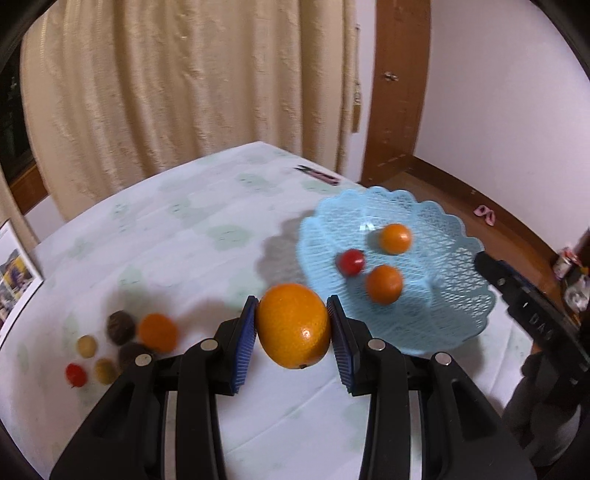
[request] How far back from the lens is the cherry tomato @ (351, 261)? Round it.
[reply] That's 9 in.
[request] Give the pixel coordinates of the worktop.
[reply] (184, 236)
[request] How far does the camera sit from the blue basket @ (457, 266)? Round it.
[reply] 9 in, roughly.
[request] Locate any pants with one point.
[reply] I can't find the pants in this picture.
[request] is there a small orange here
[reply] yes
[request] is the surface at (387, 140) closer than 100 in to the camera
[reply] yes
